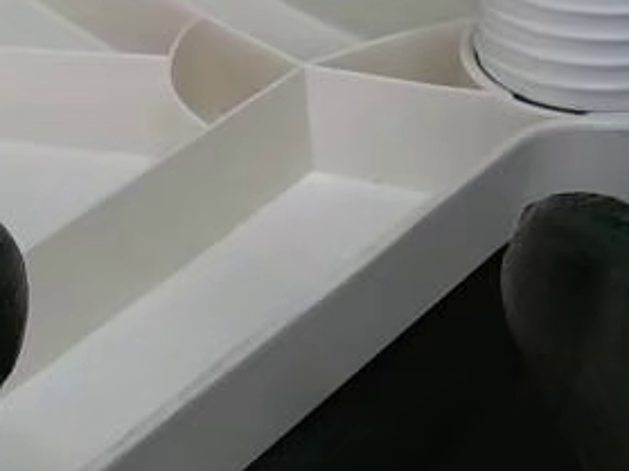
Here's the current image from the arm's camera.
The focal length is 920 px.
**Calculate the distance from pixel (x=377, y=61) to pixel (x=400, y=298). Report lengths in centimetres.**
6.3 centimetres.

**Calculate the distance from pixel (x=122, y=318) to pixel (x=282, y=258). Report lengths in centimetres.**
3.5 centimetres.

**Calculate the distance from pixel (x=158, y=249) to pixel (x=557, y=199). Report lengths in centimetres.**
10.4 centimetres.

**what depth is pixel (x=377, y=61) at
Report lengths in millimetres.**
211 millimetres.

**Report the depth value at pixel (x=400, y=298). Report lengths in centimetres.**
17.5 centimetres.

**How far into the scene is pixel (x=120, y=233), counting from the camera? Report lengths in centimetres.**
17.8 centimetres.

